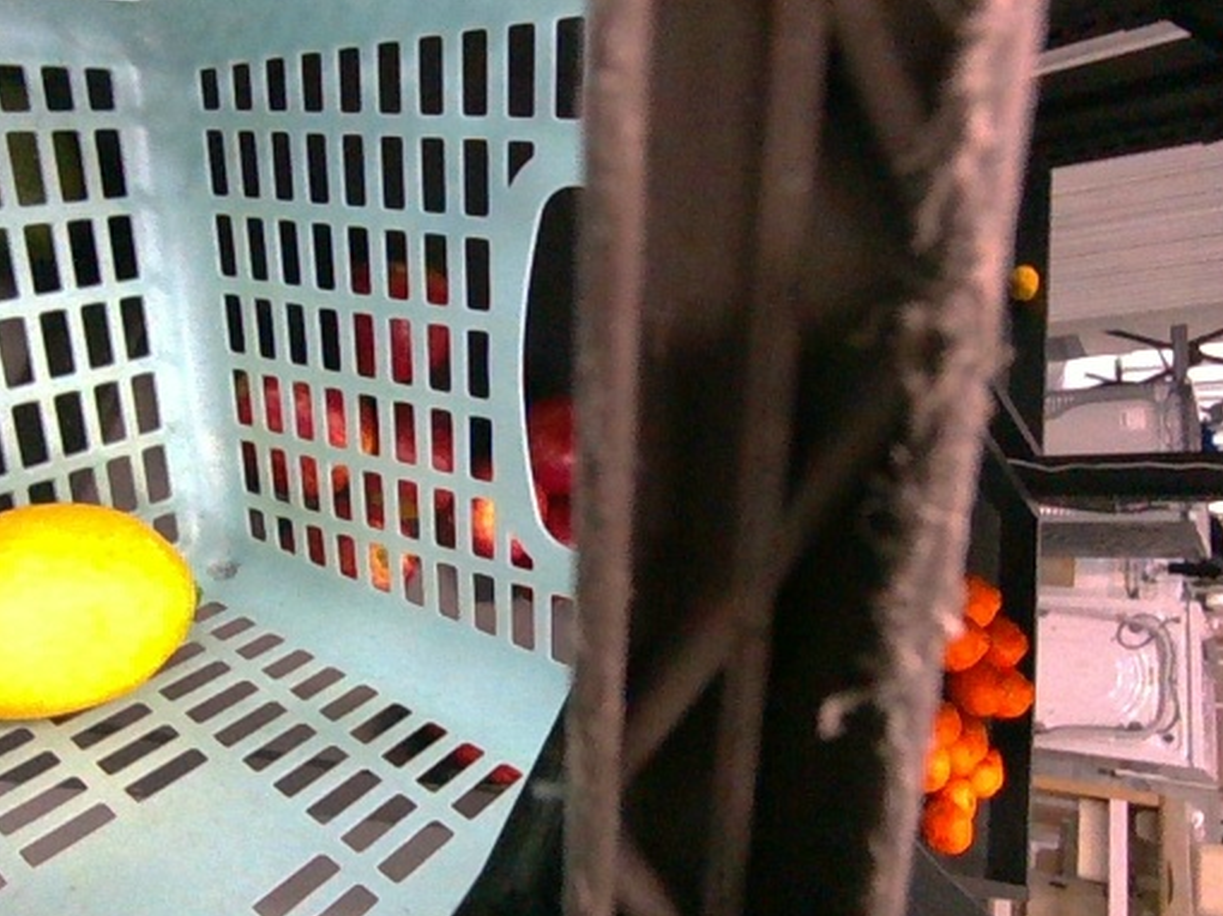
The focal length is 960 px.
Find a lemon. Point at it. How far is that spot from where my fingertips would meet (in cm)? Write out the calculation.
Where the fingertips would meet: pixel (653, 658), depth: about 10.2 cm
Lemon: pixel (34, 610), depth: about 26.3 cm
Ahead = object depth - fingertip depth = 26.3 - 10.2 = 16.1 cm
Right of the fingertips: about -15.7 cm
Down from the fingertips: about 2.1 cm
Distance = sqrt(ahead^2 + right^2 + down^2) = sqrt(16.1^2 + (-15.7)^2 + 2.1^2) = 22.6 cm
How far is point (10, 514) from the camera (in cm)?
27.8
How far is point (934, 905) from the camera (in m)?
0.061
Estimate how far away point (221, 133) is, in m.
0.303
